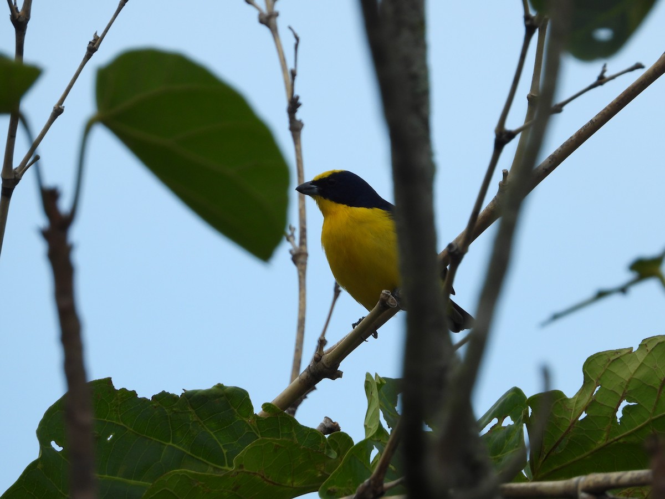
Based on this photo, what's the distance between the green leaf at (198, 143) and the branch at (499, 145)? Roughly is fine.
0.13 m
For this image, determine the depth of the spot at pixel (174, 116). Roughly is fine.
0.51 m
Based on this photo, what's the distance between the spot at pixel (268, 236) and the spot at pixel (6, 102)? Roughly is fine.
0.13 m
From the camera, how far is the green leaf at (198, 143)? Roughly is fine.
0.52 m
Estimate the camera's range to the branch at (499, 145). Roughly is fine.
0.52 m
